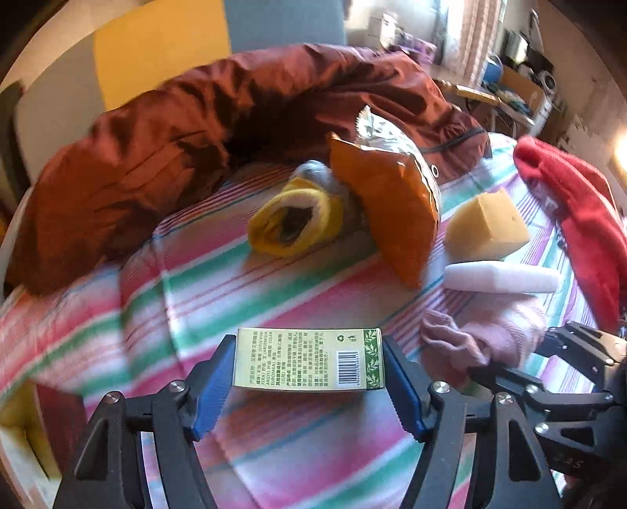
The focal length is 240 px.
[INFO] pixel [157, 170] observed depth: 13.9 cm
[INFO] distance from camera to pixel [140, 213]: 14.9 cm
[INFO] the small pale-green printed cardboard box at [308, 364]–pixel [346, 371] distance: 1.8 cm
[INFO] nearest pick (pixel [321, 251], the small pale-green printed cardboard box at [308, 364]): the small pale-green printed cardboard box at [308, 364]
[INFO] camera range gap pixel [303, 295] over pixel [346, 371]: 5.6 cm
